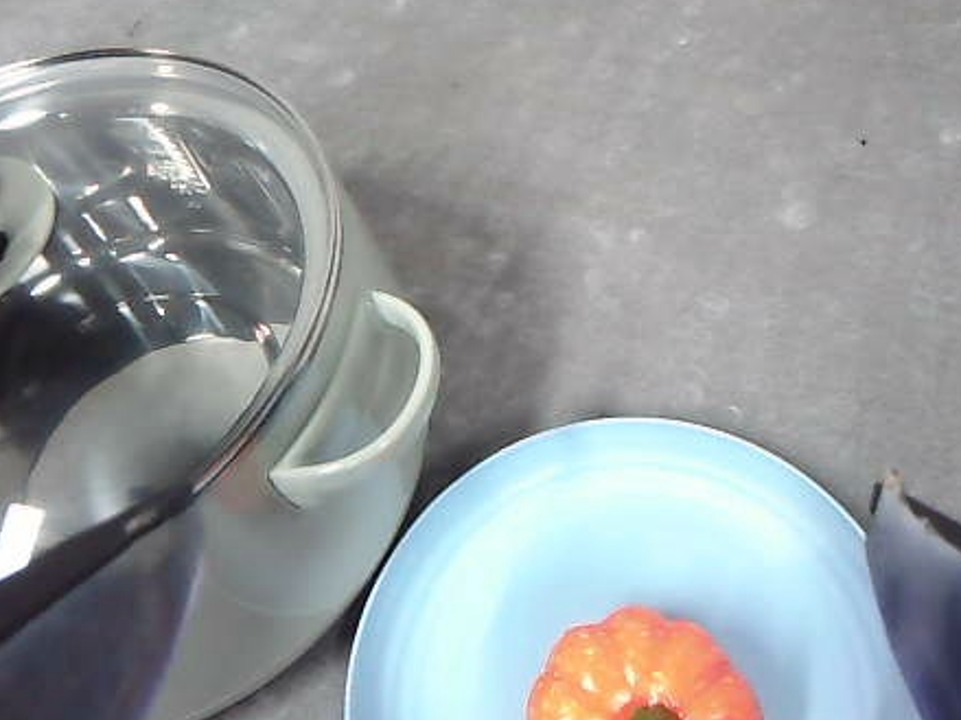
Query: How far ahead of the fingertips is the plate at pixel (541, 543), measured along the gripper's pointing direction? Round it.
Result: About 0.22m.
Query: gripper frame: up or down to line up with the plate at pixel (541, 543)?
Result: Down.
